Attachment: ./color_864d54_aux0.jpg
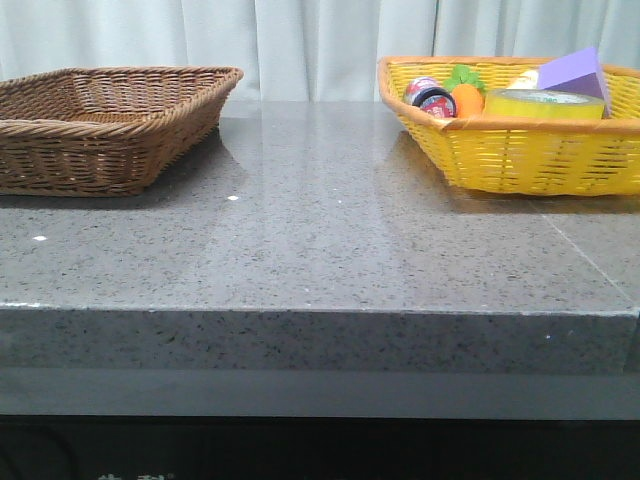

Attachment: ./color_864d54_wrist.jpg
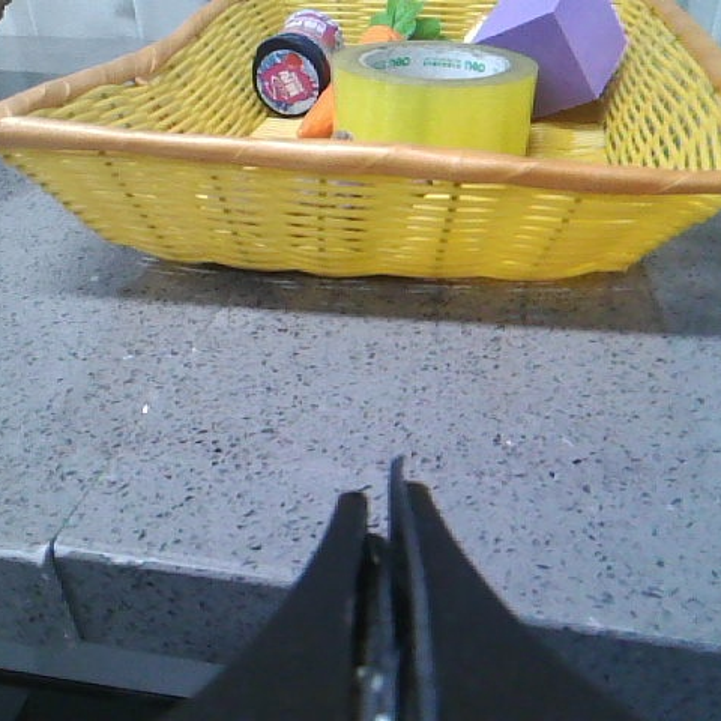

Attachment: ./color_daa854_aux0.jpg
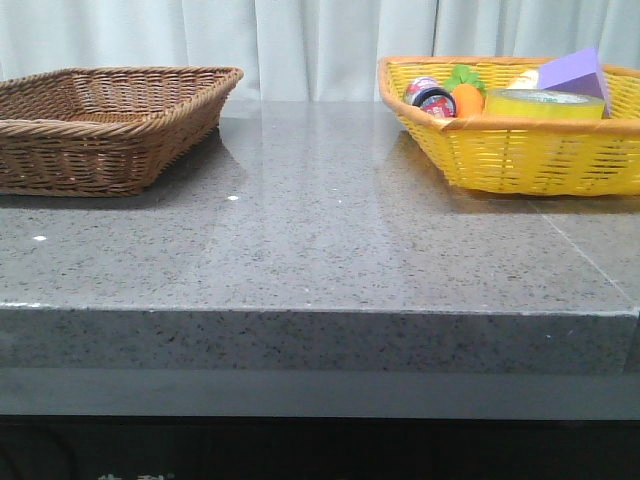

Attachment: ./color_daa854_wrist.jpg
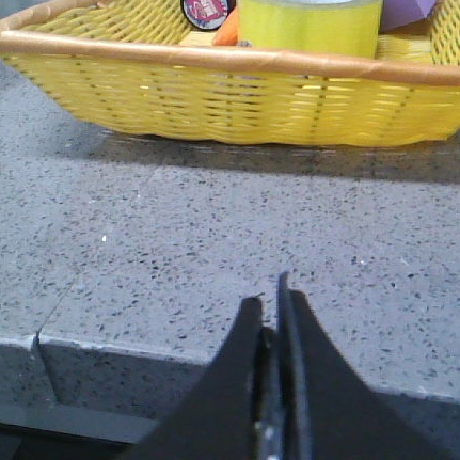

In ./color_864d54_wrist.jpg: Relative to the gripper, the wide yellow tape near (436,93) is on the right.
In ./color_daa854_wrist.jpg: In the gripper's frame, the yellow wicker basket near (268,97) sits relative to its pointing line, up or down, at 2.2 centimetres up.
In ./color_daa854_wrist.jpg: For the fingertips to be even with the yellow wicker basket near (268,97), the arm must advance 16.7 centimetres.
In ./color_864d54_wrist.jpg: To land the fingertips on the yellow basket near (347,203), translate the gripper 1.2 centimetres left, 2.5 centimetres up and 16.6 centimetres forward.
